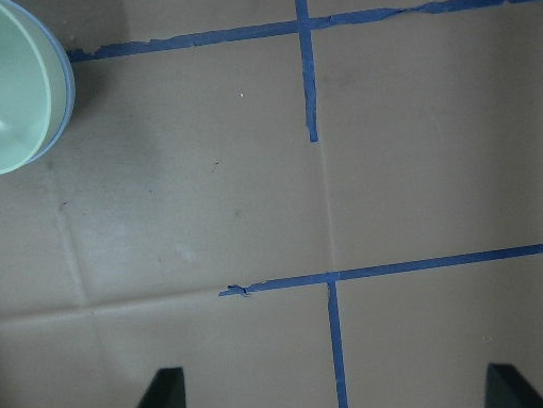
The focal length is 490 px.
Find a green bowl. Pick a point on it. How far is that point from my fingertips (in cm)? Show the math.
Where the fingertips would meet: at (333, 380), depth: about 16.0 cm
Green bowl: at (13, 77), depth: about 41.3 cm
Ahead = object depth - fingertip depth = 41.3 - 16.0 = 25.3 cm
Right of the fingertips: about -25.2 cm
Down from the fingertips: about -16.0 cm
Straight-line distance = sqrt(ahead^2 + right^2 + down^2) = sqrt(25.3^2 + (-25.2)^2 + (-16.0)^2) = 39.1 cm
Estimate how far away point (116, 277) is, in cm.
48.0
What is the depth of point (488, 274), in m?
0.50
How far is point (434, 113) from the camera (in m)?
0.45
